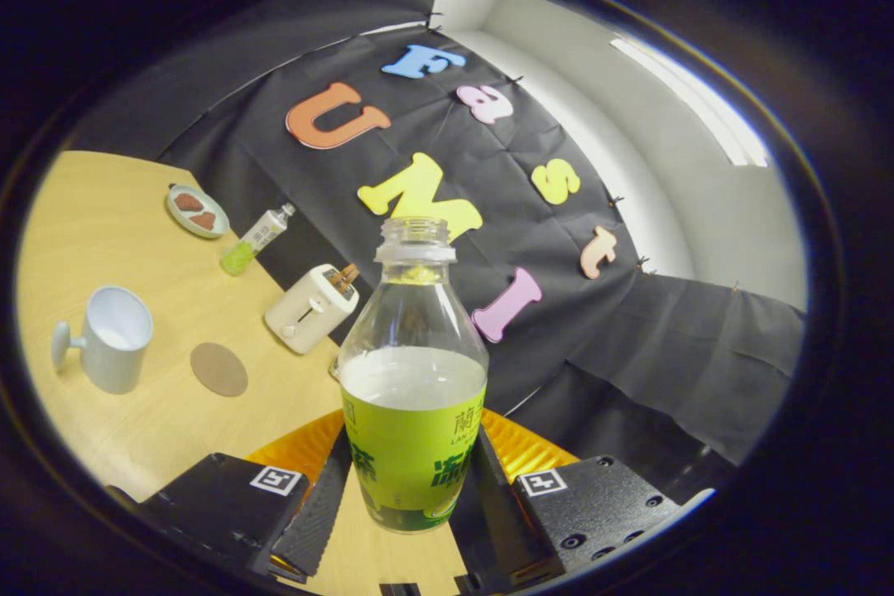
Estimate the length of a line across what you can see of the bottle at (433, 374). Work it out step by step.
Physical size: about 5.5 cm
Edges: (339, 374), (487, 374)
Apparent size = 487 - 339 = 148 px
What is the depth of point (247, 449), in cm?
22.7
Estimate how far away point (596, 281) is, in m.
0.983
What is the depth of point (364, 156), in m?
0.706
